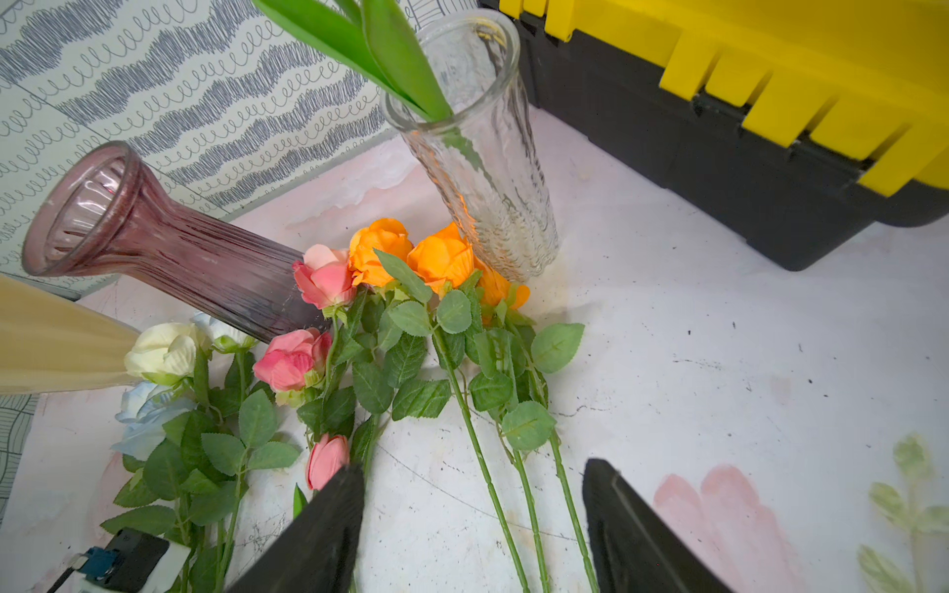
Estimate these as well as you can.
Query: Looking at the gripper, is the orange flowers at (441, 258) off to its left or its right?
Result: Left.
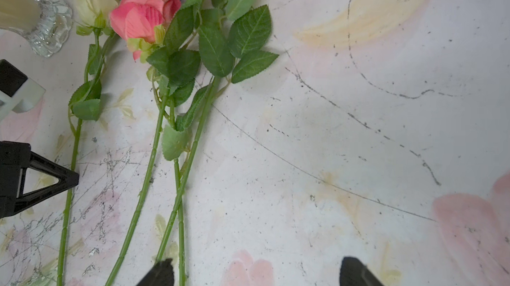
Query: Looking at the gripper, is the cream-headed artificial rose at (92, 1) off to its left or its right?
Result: Left.
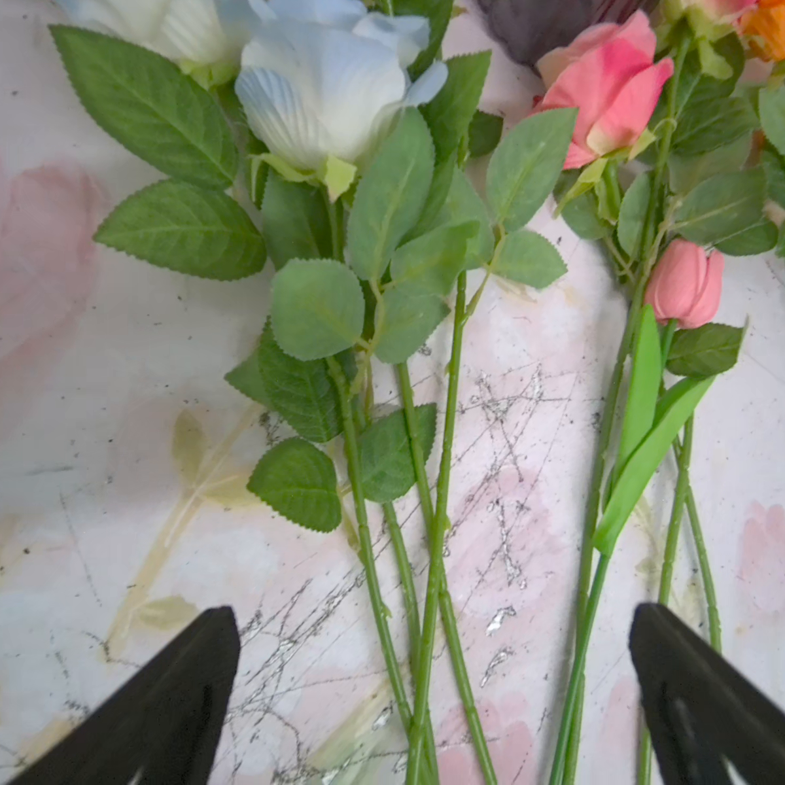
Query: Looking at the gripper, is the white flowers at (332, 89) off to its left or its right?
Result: Left.
